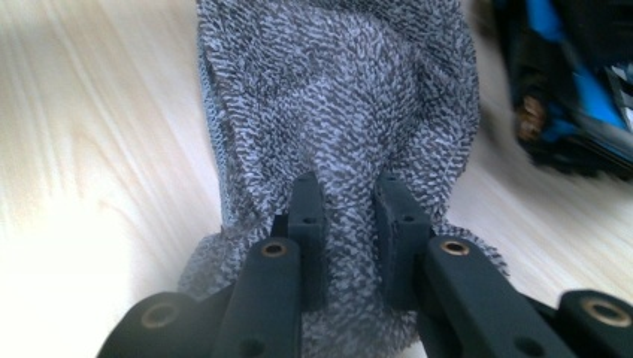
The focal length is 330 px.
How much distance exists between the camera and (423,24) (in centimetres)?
11.3

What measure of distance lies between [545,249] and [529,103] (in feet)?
0.181

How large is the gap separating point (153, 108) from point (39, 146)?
0.175 ft

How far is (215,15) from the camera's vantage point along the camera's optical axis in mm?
117

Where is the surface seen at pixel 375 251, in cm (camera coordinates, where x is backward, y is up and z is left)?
(-8.5, -1.9, -1.6)

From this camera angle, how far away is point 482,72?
14.7cm

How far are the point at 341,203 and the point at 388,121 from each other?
0.035 metres

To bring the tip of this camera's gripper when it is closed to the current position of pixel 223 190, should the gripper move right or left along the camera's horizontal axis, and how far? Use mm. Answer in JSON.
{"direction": "left", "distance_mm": 38}

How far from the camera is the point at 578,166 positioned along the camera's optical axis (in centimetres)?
11.4

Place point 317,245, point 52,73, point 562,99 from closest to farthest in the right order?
point 317,245
point 562,99
point 52,73

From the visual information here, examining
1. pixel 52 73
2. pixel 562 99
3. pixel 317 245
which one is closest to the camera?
pixel 317 245

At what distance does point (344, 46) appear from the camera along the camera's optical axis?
119 mm

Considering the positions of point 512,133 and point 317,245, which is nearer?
point 317,245

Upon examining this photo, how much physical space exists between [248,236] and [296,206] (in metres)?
0.020

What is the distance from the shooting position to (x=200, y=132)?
0.472 feet

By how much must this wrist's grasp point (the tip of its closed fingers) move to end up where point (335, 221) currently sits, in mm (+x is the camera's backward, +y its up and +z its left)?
(24, -5, 4)

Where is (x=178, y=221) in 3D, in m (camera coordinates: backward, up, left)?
(-0.128, -0.017, 0.054)

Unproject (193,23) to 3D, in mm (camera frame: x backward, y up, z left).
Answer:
(-172, 83, 65)

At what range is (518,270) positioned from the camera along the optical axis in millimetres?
113

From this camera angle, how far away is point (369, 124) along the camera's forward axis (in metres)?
0.104

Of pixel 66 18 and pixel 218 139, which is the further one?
pixel 66 18

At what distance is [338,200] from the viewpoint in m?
0.091

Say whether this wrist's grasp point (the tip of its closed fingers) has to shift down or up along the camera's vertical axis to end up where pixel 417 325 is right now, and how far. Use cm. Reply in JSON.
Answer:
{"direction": "down", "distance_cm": 2.8}

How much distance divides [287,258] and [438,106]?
77mm

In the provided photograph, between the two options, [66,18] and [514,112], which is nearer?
[514,112]

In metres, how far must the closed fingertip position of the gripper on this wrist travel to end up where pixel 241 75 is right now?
0.056
